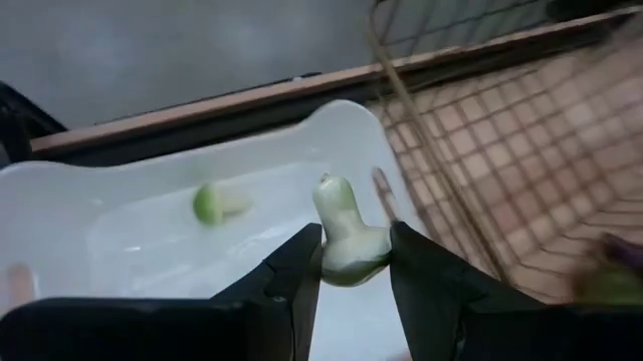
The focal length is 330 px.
From the camera's point of view, which is nearer: the white tray @ 132,215 or point 435,80? white tray @ 132,215
From the camera's point of view, which is nearer: point 408,100 or point 155,194? point 155,194
Estimate how far from the lens point 459,129 is. Answer in centimetres. Digits only. 30.1
Tell me the distance from the viewpoint to point 156,87. Answer in centimetres. Digits only. 28.4
camera to point 384,123 distance pls
Answer in centimetres. Digits only. 28.6
